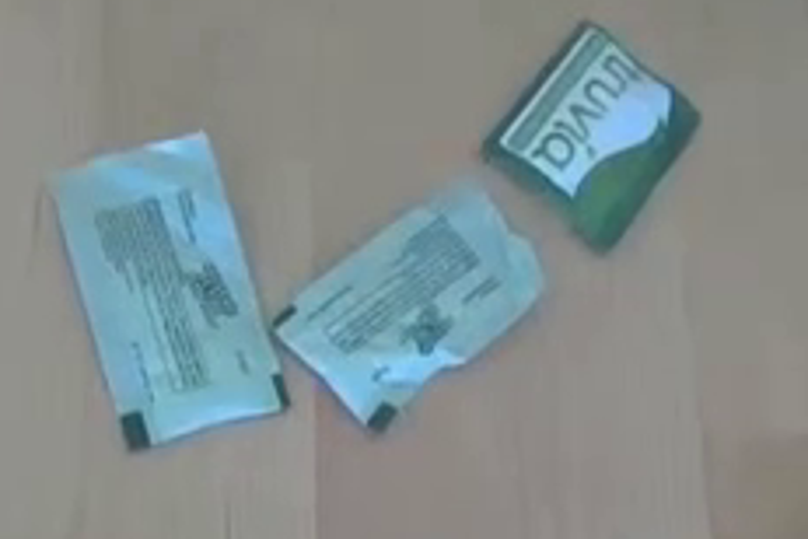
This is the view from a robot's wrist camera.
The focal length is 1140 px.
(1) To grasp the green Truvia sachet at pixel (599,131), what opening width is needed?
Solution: 39 millimetres
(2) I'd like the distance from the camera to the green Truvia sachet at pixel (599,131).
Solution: 279 millimetres
